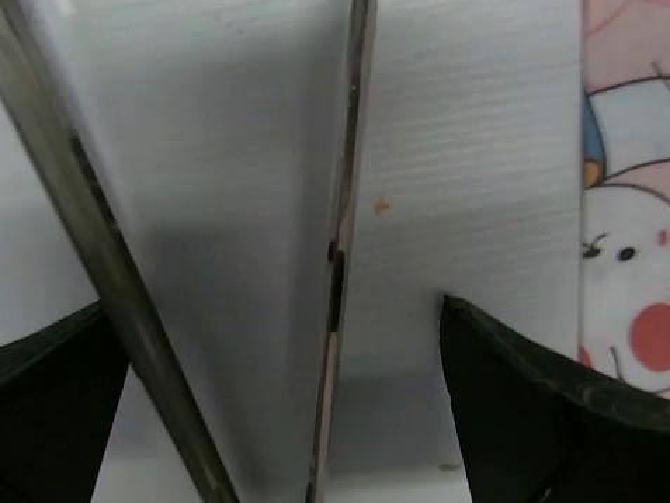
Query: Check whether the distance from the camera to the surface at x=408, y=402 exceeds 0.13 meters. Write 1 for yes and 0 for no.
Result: 1
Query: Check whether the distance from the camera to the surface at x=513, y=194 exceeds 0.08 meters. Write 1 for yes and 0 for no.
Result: 1
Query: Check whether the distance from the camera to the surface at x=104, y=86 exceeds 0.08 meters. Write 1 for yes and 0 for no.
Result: 1
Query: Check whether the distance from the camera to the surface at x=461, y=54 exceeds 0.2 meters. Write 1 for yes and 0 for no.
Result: 0
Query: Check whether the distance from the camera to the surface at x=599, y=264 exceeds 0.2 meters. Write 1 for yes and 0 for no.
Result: 0
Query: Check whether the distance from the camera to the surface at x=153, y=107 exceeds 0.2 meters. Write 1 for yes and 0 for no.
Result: 0
